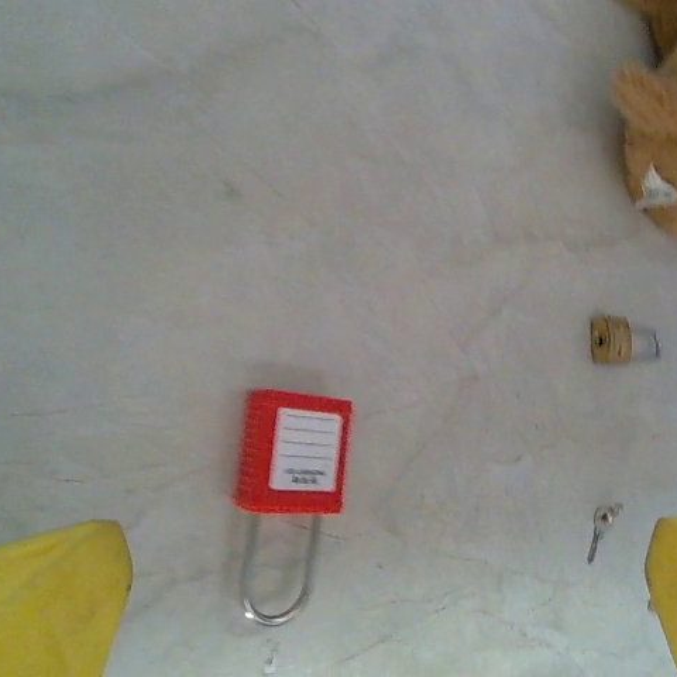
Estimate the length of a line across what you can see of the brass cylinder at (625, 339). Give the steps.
True span ≈ 2.9 cm
Edge pixels: (625, 318), (625, 363)
Span in pixels = 363 − 318 = 45 px
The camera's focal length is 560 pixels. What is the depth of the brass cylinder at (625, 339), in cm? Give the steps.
Depth = focal length × true span / span in pixels = 560 × 2.9 / 45 = 36.1 cm
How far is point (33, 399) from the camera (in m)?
0.179
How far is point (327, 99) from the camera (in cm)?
25.6
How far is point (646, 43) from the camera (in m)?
0.430
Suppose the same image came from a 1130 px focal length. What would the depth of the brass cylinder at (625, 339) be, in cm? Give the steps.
Depth = focal length × true span / span in pixels = 1130 × 2.9 / 45 = 72.8 cm
